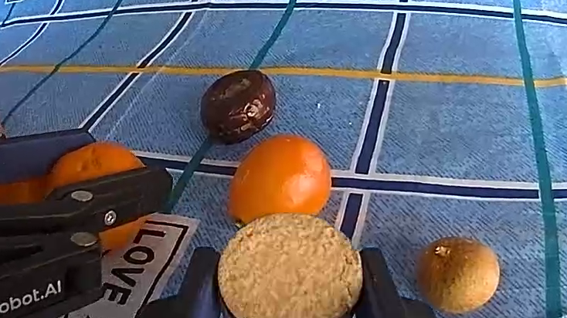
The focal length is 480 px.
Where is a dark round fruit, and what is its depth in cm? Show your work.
Position in the image: (237, 106)
Edge pixels: (201, 120), (274, 91)
Apparent size = √((274 − 201)² + (120 − 91)²) = 79 px
Real size ≈ 3.7 cm
Distance from the camera = focal length × real size / apparent size = 480 × 3.7 / 79 = 22.5 cm
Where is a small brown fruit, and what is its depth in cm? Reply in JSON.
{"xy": [460, 270], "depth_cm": 13.3}
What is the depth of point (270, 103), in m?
0.219
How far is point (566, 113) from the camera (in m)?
0.201
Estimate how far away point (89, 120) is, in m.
0.257
